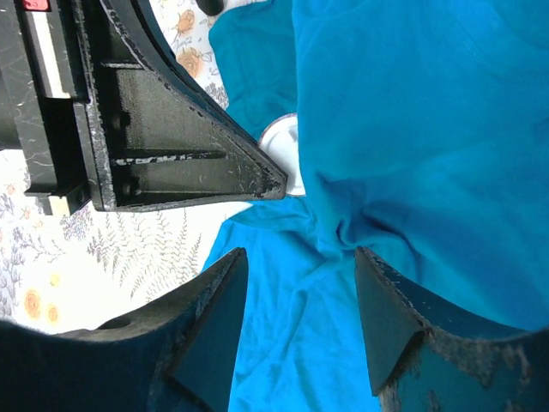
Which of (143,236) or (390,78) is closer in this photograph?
(390,78)

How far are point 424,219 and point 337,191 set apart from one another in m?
0.05

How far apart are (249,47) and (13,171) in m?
0.36

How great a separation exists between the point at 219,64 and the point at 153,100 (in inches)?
5.81

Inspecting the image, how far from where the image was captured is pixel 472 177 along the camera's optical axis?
0.664 feet

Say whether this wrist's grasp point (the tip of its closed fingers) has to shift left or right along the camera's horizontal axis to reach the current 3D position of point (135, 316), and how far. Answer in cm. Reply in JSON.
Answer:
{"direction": "left", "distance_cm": 4.1}

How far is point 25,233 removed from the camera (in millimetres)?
455

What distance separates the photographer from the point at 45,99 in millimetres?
144

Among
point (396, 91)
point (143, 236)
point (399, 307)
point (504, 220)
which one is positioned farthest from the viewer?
point (143, 236)

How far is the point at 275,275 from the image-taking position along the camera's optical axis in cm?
26.9

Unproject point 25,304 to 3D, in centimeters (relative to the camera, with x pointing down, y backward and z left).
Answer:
(11.5, -45.3, 29.1)

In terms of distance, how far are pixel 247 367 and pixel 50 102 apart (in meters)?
0.22

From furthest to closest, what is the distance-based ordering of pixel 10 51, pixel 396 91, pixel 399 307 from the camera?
pixel 396 91 > pixel 10 51 > pixel 399 307

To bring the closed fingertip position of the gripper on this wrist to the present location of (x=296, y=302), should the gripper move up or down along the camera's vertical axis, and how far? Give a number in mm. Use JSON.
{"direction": "down", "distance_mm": 48}

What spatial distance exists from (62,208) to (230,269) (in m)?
0.08

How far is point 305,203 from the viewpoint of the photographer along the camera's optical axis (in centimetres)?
25.7

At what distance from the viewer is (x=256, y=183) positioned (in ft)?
0.60

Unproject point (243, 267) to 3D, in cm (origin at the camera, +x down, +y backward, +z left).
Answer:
(2.3, -13.9, 1.1)

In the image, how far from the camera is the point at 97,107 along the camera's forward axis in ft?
0.49

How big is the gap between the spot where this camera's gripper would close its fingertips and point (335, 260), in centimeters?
10.2

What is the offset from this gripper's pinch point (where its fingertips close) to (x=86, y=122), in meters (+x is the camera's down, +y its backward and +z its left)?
(-0.053, -0.004, 0.085)

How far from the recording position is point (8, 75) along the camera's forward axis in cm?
13.7

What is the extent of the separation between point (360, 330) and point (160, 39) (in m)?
0.20

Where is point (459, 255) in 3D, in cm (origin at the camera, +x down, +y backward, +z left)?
(2.8, -20.4, -10.6)

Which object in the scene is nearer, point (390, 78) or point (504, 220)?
point (504, 220)

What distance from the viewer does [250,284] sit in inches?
11.04
